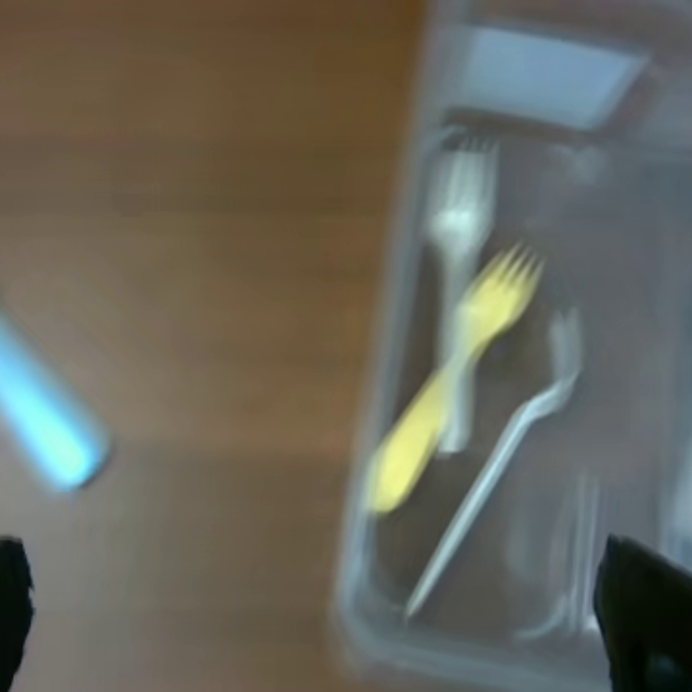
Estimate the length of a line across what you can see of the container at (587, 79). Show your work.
Real size ≈ 16.9 cm
Edge pixels: (381, 314), (690, 366)
Apparent size = √((690 - 381)² + (366 - 314)²) = 313 px
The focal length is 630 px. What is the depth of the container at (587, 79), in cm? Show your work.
Depth = focal length × real size / apparent size = 630 × 16.9 / 313 = 34.0 cm
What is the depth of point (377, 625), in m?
0.288
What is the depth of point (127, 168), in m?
0.368
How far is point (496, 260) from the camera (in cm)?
35.2
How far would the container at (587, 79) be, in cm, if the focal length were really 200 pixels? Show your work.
Depth = focal length × real size / apparent size = 200 × 16.9 / 313 = 10.8 cm
